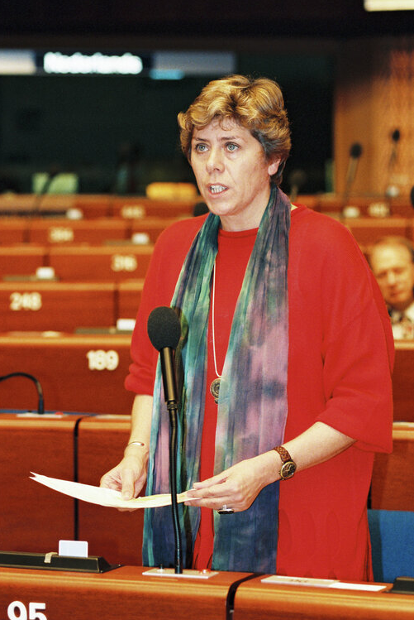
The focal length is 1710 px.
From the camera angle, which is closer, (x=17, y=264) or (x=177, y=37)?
(x=17, y=264)

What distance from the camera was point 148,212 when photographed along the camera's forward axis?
13.1m

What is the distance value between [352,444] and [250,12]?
13.3 m

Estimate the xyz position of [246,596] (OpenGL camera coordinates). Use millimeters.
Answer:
(49, -351, -2100)

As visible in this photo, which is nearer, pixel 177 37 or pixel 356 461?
pixel 356 461

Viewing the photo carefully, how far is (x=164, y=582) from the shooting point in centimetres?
220

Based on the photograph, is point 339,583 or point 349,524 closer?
point 339,583

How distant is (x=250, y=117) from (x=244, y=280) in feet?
0.91

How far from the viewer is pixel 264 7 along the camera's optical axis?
614 inches

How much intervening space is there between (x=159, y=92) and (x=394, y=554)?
1530 centimetres

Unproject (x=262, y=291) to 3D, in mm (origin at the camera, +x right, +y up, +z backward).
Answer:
(89, 29, -2759)

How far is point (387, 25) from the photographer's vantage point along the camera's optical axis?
1570 centimetres

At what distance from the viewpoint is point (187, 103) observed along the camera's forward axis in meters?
18.6

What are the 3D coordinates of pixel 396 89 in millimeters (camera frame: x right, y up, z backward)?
(1832, 2128, -16592)

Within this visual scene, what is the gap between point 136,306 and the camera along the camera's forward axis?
6882mm

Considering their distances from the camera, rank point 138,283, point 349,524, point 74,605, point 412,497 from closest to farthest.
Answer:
point 74,605, point 349,524, point 412,497, point 138,283

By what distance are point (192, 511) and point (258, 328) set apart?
32cm

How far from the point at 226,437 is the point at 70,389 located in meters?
2.55

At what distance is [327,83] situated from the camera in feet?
59.7

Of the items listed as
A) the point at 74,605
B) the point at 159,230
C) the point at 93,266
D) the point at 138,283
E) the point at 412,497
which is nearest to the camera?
the point at 74,605

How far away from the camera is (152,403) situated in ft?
9.87

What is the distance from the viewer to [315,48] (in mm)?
17229

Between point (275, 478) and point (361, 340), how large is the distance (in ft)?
0.84
